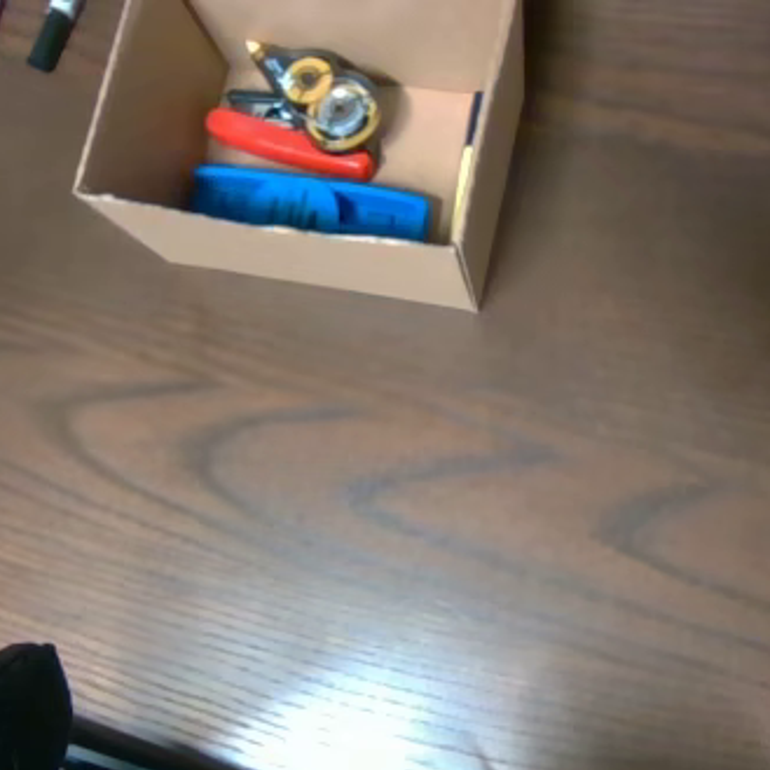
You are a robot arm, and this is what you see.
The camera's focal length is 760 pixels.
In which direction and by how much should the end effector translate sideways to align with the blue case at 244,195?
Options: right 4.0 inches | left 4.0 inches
left 4.0 inches
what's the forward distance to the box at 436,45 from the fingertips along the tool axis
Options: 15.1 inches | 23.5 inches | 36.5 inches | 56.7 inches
15.1 inches
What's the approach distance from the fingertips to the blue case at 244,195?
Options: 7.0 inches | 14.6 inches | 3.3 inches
14.6 inches
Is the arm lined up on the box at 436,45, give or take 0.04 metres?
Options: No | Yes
No
